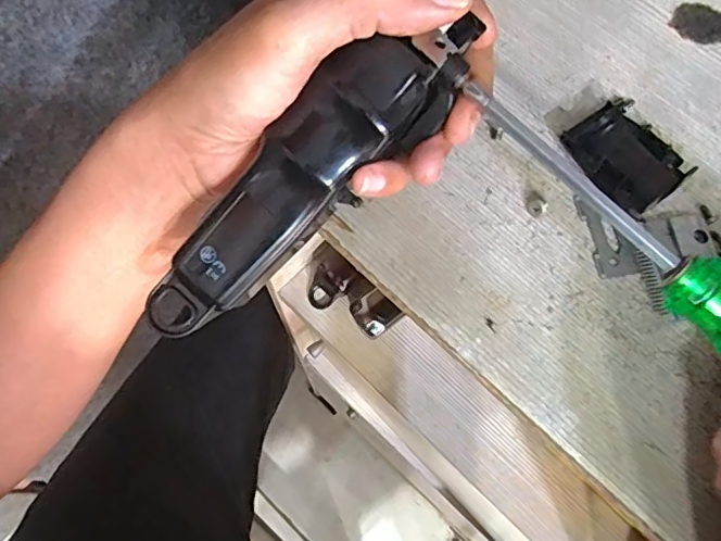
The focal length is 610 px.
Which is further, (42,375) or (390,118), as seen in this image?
(42,375)

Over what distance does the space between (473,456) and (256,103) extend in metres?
0.380

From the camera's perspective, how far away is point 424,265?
0.272 metres

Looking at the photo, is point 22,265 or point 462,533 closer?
point 22,265

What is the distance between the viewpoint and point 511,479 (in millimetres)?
500

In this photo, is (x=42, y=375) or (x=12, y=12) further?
(x=12, y=12)

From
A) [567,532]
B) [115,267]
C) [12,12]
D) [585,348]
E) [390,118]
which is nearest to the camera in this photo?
[390,118]

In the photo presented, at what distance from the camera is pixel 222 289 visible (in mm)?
258

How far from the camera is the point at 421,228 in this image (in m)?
0.278

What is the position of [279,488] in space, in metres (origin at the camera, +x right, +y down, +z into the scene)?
(-0.147, 0.395, 1.097)

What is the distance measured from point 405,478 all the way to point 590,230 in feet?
2.918

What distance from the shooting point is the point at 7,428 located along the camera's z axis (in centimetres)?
32.4

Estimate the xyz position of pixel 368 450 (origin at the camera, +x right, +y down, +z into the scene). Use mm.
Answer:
(15, 331, 1114)

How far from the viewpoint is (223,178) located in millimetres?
261

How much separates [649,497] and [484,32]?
0.630 ft

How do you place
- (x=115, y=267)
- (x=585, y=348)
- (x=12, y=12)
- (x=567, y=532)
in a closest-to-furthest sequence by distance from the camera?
(x=585, y=348), (x=115, y=267), (x=12, y=12), (x=567, y=532)

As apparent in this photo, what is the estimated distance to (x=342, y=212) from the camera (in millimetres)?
281

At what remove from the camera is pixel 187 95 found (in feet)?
0.758

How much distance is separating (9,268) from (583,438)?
0.276 m

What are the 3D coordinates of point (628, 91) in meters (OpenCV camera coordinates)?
(0.132, -0.088, 0.299)

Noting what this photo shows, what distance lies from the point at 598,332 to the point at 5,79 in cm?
43.8

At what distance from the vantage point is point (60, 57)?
0.464m
